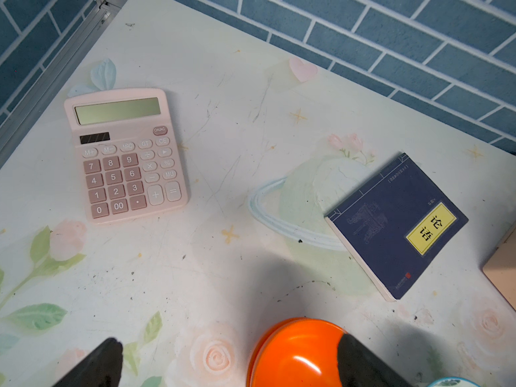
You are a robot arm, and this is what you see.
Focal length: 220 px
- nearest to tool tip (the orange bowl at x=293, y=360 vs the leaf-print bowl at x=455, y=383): orange bowl
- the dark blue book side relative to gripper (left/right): right
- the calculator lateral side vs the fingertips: left
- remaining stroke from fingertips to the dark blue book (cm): 21.1
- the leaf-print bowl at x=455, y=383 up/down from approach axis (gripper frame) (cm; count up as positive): -18.2
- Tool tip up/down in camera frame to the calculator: up
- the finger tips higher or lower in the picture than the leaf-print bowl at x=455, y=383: higher
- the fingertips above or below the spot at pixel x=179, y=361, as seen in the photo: above
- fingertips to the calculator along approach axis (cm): 20.3
